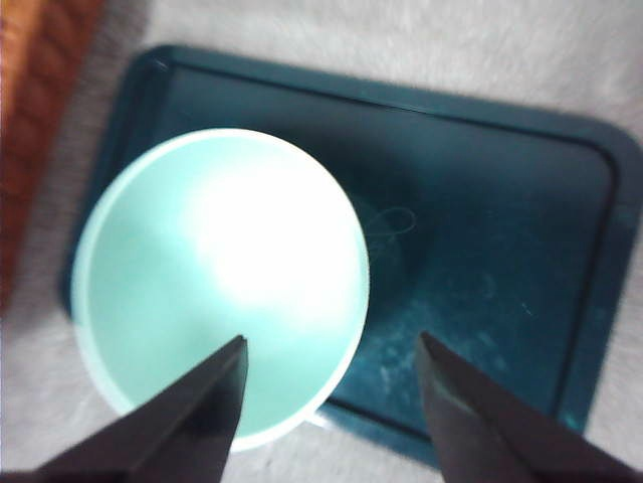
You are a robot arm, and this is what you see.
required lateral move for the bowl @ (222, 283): left
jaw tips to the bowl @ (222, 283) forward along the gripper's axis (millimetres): 98
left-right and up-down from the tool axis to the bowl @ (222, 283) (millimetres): 54 left, then 29 down
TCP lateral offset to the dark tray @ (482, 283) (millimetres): 67 right
